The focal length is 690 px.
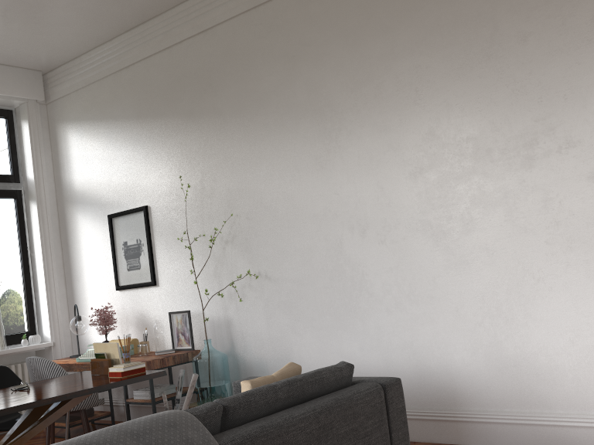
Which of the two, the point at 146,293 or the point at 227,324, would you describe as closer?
the point at 227,324

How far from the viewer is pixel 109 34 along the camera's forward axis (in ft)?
23.0

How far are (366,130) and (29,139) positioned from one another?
14.3ft

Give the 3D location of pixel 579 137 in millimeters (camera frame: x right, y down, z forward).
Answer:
(1753, -529, 4341)

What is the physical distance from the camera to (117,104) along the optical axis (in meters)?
7.16

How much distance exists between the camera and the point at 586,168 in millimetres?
4320

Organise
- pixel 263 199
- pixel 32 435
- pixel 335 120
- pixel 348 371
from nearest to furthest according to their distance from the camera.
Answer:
pixel 348 371
pixel 32 435
pixel 335 120
pixel 263 199

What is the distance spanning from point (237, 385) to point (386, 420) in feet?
3.87

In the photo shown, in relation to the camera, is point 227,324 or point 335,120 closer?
point 335,120

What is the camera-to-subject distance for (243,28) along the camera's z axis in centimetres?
605

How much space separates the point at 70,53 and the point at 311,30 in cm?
315

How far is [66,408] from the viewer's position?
4.59m

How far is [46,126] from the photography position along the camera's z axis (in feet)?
26.0

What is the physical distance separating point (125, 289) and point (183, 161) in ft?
5.13

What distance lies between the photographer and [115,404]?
7.25m

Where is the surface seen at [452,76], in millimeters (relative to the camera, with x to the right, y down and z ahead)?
(1079, -1015, 4857)

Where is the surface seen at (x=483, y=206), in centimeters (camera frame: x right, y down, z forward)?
(127, -11, 473)

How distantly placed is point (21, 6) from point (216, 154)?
216 cm

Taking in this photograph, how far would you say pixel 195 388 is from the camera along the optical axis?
5.92 m

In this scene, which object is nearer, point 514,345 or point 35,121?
point 514,345

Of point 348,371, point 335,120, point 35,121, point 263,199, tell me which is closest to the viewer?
point 348,371

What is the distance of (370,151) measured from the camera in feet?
17.3

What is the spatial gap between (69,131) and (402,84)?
13.9 ft
